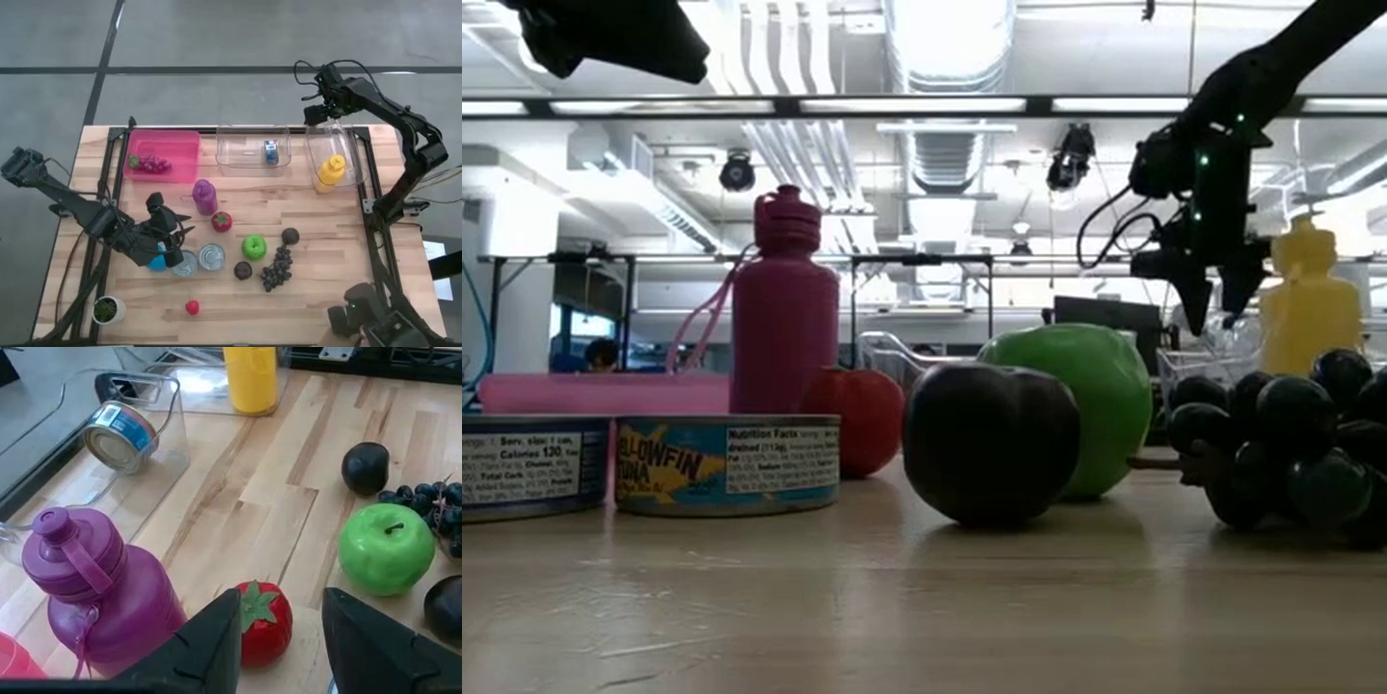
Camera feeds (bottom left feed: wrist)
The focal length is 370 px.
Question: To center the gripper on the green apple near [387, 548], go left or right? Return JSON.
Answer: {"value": "right"}

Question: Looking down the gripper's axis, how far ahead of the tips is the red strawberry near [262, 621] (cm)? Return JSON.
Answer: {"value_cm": 13.9}

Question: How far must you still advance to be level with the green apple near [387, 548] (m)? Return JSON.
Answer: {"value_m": 0.178}

